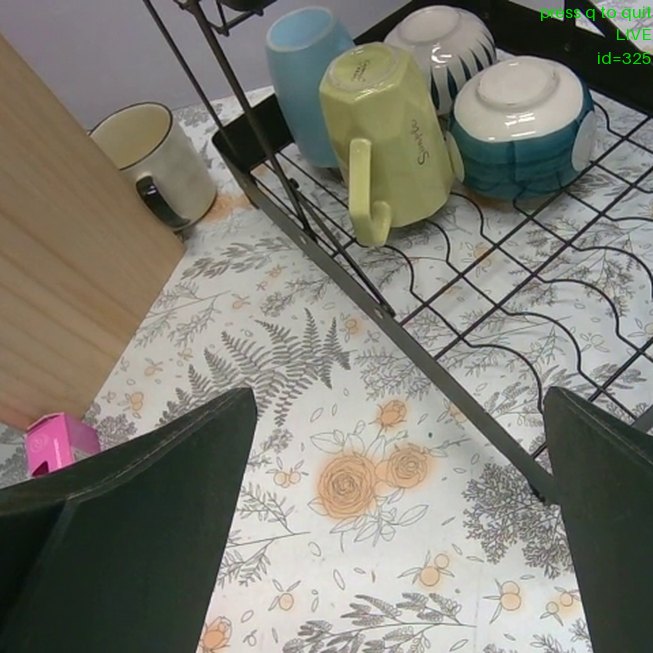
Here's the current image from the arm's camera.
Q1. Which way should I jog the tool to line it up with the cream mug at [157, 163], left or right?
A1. left

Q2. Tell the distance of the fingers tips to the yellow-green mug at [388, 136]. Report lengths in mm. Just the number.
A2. 250

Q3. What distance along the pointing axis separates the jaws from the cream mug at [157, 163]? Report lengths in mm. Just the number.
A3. 313

